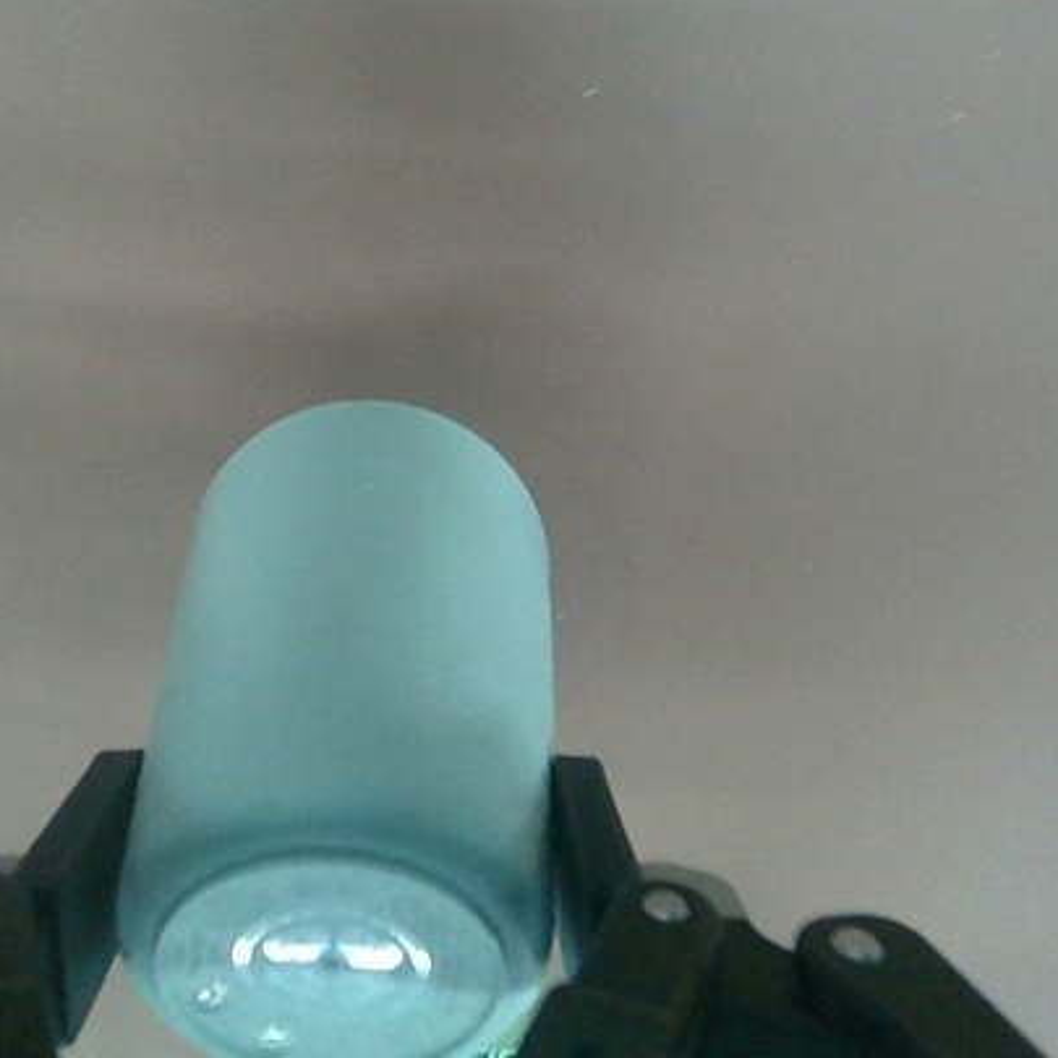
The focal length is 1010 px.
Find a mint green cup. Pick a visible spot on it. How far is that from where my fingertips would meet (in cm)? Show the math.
Where the fingertips would meet: pixel (355, 803), depth ≈ 16.4 cm
Mint green cup: pixel (338, 876), depth ≈ 11.4 cm
Ahead = object depth − fingertip depth = 11.4 − 16.4 = -5.0 cm
Right of the fingertips ≈ 0.1 cm
Down from the fingertips ≈ -1.0 cm
Total distance = √(ahead² + right² + down²) = √((-5.0)² + 0.1² + (-1.0)²) = 5.1 cm
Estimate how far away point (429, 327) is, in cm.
34.2
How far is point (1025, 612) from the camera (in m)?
0.39
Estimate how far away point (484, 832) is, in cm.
11.9
